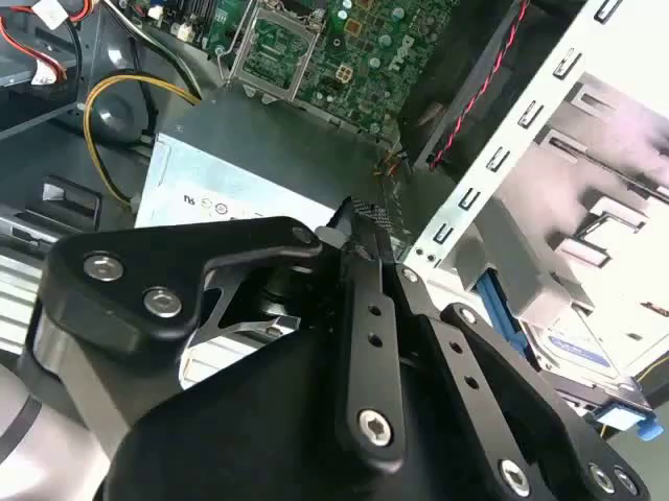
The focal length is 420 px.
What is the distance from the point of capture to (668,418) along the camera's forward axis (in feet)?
5.48

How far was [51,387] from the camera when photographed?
0.08 m

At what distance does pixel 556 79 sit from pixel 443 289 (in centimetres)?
29.9

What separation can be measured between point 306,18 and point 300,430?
0.968 feet

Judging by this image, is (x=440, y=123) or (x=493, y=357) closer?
(x=493, y=357)

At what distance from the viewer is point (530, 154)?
13.83 inches

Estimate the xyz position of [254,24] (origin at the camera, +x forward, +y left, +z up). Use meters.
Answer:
(0.287, 0.054, 0.157)

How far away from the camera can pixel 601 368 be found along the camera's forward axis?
312mm

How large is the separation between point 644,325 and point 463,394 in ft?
1.65

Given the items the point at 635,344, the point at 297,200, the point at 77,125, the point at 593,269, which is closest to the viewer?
the point at 297,200

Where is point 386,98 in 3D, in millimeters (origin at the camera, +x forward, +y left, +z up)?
(319, -41, 116)

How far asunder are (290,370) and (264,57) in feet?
0.94

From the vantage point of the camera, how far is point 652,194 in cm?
34.1

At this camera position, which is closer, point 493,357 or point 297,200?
point 493,357

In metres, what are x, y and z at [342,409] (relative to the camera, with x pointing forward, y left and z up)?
(0.064, -0.002, -0.025)

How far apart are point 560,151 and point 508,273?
0.12 m

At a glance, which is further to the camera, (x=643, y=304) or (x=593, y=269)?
(x=643, y=304)

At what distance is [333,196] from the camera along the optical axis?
23.1 centimetres

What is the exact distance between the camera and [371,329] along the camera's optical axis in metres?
0.09

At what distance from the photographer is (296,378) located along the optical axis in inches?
2.98

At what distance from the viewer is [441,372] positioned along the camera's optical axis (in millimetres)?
84

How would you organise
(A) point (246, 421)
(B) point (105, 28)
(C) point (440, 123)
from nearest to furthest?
(A) point (246, 421) < (C) point (440, 123) < (B) point (105, 28)
